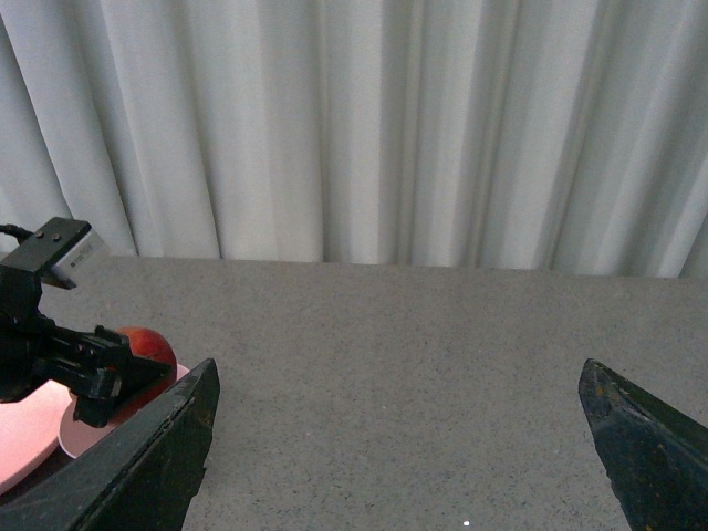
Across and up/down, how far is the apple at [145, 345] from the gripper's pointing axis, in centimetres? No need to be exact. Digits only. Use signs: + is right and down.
[-18, 16]
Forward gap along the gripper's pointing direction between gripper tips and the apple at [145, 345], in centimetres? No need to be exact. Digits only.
21
